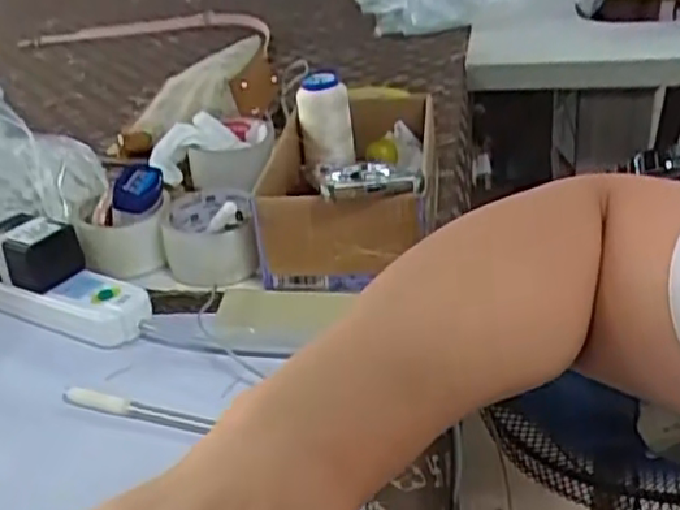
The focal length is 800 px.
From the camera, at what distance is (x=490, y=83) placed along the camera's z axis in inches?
42.44

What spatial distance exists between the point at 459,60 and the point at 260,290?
1.825ft

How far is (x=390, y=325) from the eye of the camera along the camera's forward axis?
0.945 ft

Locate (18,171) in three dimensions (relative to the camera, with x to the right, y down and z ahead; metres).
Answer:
(-0.304, -0.079, 0.754)

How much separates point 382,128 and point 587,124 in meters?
0.498

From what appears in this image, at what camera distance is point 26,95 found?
1257 mm

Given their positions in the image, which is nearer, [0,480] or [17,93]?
[0,480]

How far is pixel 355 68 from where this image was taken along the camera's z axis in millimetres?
1093

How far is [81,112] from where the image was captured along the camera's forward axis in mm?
1136

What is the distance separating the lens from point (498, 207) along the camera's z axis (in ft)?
1.204

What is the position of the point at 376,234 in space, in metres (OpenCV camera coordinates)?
(0.027, -0.015, 0.607)

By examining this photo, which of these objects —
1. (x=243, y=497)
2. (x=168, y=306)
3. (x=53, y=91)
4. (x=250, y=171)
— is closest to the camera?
(x=243, y=497)

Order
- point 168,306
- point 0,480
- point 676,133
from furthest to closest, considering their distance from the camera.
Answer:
1. point 676,133
2. point 168,306
3. point 0,480

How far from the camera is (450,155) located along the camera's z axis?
2.829 ft

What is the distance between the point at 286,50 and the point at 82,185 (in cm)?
72.7

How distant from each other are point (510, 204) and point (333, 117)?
38.9cm

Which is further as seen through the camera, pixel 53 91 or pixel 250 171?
pixel 53 91

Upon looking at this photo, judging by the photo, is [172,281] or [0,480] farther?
[172,281]

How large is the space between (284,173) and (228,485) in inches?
20.76

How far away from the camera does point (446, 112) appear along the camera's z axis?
94.2 cm

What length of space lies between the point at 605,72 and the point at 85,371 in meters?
0.765

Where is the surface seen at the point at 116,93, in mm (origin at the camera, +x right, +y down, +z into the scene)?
(-348, -252, 1244)

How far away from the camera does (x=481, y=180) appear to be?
72.11 inches
